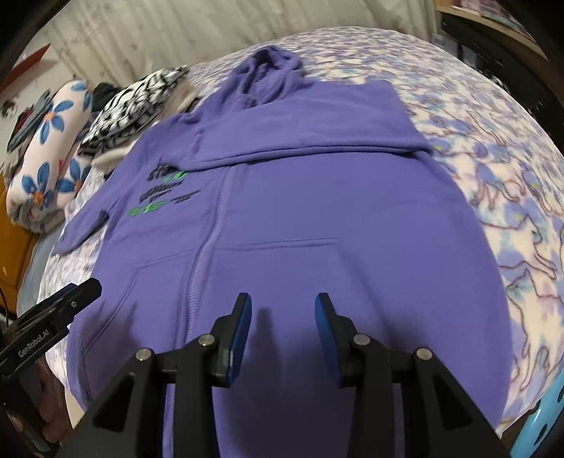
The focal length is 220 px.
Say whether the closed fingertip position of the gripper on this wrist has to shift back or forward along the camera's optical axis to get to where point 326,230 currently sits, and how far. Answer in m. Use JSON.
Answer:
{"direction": "forward", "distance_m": 0.043}

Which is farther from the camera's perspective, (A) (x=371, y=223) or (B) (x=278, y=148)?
(B) (x=278, y=148)

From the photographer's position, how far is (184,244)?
21.0cm

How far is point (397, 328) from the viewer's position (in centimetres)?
11.3

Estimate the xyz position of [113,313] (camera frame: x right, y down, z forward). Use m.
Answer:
(-0.200, 0.083, 0.187)

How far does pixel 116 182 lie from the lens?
0.352m

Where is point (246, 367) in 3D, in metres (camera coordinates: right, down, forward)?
(-0.024, 0.083, 0.126)

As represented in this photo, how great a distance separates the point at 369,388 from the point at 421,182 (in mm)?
192

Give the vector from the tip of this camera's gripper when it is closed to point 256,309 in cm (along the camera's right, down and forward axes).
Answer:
(-2.0, 1.1, 1.9)

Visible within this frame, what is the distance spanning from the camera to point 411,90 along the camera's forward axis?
0.281 m

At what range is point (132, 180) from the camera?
1.108 feet

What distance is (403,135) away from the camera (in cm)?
19.5

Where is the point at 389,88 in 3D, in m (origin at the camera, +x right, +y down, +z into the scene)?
(0.170, -0.246, 0.247)

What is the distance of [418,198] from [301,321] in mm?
145

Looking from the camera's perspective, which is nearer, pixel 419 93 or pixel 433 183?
pixel 433 183

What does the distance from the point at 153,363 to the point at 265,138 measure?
27.0 cm

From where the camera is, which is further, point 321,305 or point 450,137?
point 450,137

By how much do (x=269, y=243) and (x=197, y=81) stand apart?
81.7cm

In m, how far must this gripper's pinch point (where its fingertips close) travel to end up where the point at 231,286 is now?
0.054

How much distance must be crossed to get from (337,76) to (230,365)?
1.693ft

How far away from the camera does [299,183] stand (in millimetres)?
212

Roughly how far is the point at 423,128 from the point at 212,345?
341 mm

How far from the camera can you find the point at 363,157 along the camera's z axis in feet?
0.682

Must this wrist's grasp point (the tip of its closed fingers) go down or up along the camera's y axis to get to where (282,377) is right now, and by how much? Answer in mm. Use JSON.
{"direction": "down", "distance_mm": 48}

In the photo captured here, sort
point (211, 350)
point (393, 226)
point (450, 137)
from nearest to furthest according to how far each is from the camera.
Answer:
point (211, 350)
point (393, 226)
point (450, 137)

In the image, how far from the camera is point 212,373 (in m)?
0.064

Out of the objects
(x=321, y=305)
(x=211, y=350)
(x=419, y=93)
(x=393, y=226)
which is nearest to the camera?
(x=211, y=350)
